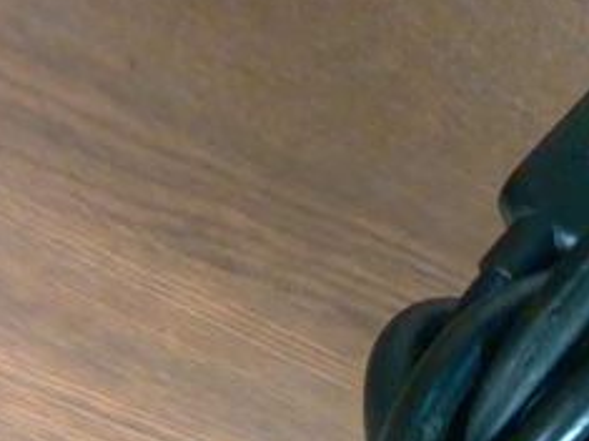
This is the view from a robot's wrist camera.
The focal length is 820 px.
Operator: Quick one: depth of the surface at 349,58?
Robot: That's 30.2 cm.
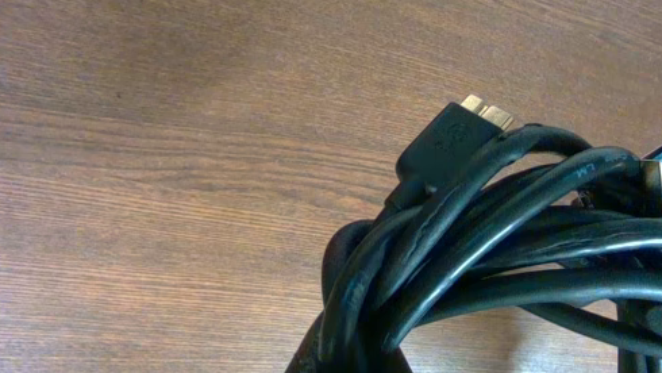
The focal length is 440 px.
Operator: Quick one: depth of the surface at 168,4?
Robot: That's 27.8 cm.
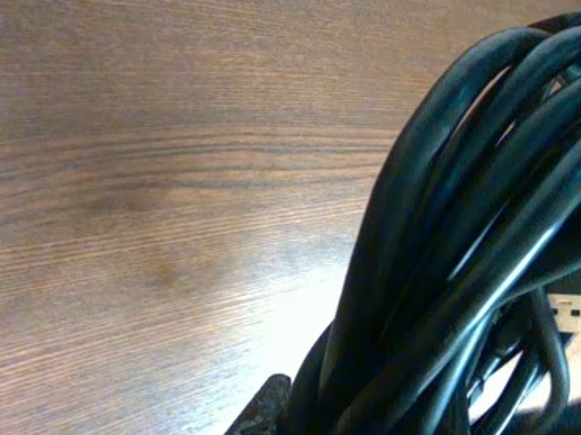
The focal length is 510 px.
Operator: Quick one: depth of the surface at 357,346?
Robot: That's 7.4 cm.
